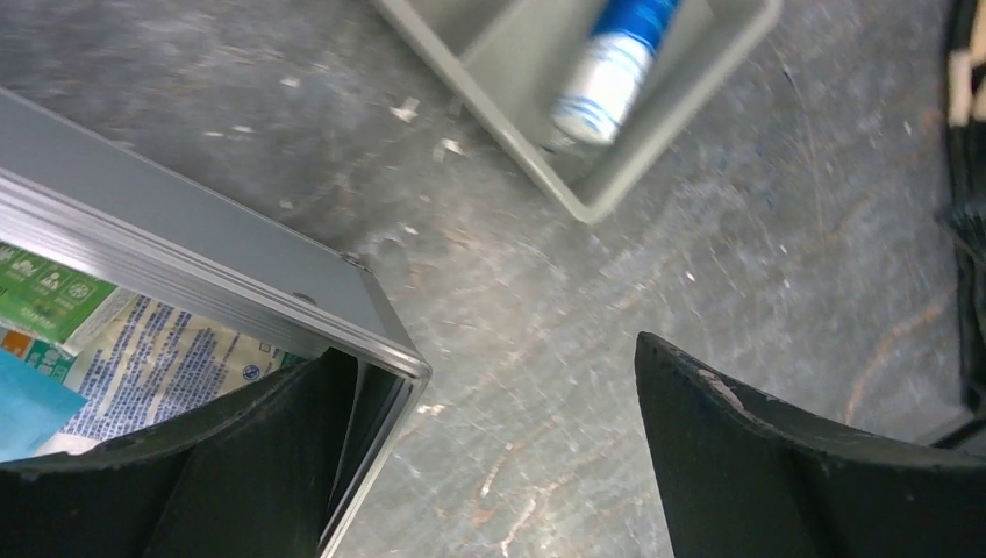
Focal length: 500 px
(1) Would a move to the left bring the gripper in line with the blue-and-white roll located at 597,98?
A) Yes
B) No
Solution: B) No
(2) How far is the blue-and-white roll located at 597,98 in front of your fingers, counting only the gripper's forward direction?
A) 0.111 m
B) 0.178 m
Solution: A) 0.111 m
